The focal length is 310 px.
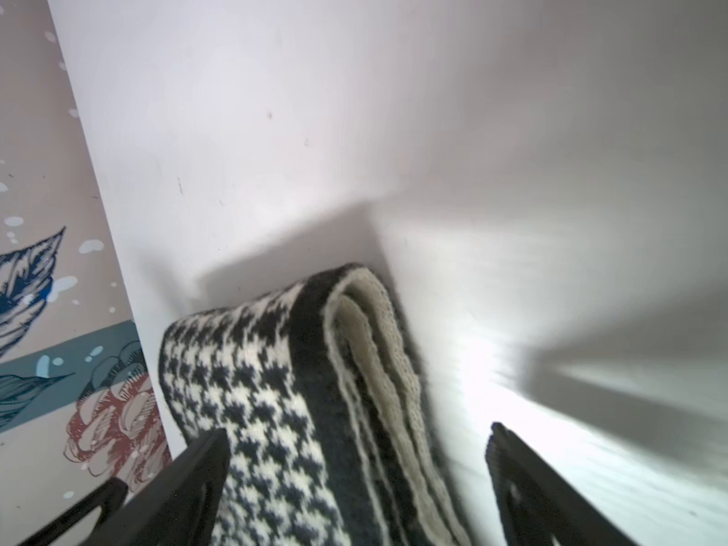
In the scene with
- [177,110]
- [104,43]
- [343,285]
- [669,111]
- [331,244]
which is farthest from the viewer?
[104,43]

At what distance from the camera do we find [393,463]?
0.114 meters

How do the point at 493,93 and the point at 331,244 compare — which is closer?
the point at 493,93

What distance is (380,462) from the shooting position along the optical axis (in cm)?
11.2

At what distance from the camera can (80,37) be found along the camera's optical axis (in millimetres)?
269

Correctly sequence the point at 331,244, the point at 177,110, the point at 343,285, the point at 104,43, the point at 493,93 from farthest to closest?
the point at 104,43, the point at 177,110, the point at 331,244, the point at 343,285, the point at 493,93

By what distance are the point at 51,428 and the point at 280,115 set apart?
1.752 feet

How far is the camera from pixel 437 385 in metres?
0.125

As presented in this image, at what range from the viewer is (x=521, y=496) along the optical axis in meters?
0.077

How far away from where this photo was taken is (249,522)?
171mm

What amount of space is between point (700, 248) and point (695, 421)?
0.042m

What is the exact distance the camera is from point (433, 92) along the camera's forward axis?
0.320ft

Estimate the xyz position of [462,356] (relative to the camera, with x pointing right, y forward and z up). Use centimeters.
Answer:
(3.6, 11.5, -2.9)

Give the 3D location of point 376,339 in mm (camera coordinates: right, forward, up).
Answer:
(5, 120, -24)

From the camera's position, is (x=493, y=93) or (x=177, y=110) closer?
(x=493, y=93)

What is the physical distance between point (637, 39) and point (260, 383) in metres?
0.148

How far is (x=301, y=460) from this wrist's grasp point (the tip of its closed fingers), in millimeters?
42

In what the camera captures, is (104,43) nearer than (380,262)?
No

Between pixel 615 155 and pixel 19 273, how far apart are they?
0.549 meters

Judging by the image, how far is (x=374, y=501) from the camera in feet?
0.352

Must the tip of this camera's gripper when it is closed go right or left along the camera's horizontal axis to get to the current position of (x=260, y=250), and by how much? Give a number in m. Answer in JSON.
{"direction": "left", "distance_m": 0.057}

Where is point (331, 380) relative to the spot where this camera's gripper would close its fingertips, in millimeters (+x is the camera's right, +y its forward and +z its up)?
(-9, 10, 15)

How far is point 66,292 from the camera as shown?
0.388 meters

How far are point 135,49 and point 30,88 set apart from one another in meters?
0.261

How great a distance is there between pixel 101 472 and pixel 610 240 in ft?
2.184

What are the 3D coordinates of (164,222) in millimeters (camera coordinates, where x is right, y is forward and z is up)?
(-169, 252, 40)

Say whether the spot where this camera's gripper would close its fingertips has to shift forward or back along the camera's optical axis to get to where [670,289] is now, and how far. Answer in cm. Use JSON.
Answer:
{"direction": "back", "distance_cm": 2.0}
